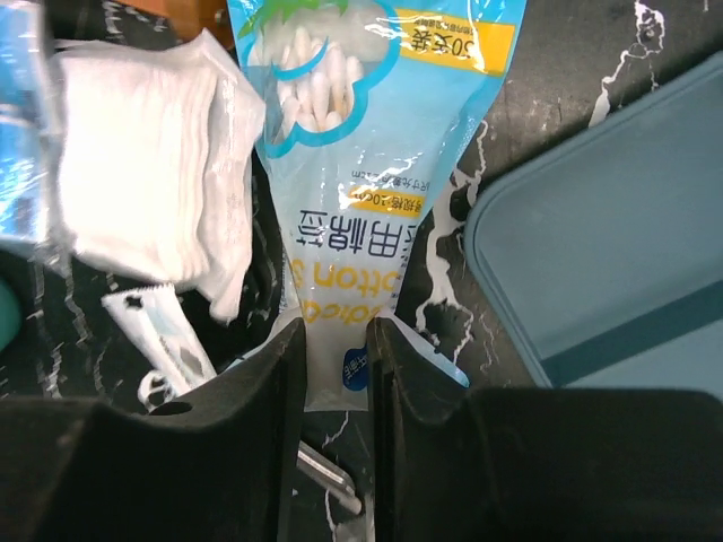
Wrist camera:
Where along the depth axis is the swab bag at (373, 171), counting from the camera? [centimetres] Format: JSON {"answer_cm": 12.3}
How far is the light-blue plastic cotton-swab packet at (362, 136) from me, looking through this camera? [centimetres] Format: JSON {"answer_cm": 12.3}
What distance separates the light-blue plastic cotton-swab packet at (362, 136) from the teal tray at (611, 248)? [centimetres] Format: JSON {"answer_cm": 10.9}
what depth is the spot at pixel (634, 122) at
[centimetres] Format: JSON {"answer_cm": 15.6}
I'm wondering how far the spot at pixel (359, 238) is from the swab bag at (373, 171). [centimetres] Format: JSON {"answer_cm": 1.9}
Distance of the spot at pixel (208, 350) relative to the spot at pixel (157, 201)? [centimetres] Format: JSON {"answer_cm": 7.3}
Roughly how much farther back than the spot at pixel (359, 238) is the teal tray at (611, 248)? [centimetres] Format: JSON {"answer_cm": 4.3}
Along the viewing direction, how far away is the spot at pixel (157, 201)? [centimetres] Format: JSON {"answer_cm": 16.7}
